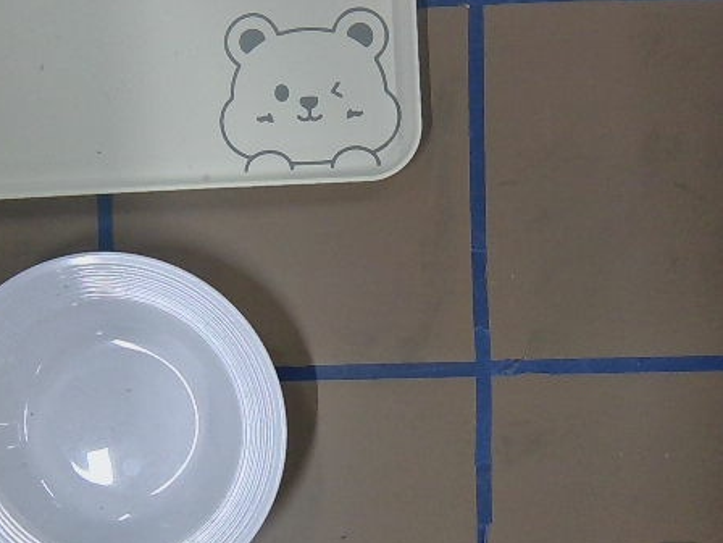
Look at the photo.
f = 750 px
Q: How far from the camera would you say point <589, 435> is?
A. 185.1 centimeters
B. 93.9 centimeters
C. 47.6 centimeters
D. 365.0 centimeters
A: C
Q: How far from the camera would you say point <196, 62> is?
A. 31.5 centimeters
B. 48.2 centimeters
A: B
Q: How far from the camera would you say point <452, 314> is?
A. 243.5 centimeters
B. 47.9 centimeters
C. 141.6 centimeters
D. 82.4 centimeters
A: B
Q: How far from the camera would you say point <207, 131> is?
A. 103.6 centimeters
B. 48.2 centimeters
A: B
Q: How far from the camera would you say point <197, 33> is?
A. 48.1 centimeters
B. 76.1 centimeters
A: A
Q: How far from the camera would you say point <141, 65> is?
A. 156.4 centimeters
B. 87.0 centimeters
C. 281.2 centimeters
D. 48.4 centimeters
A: D
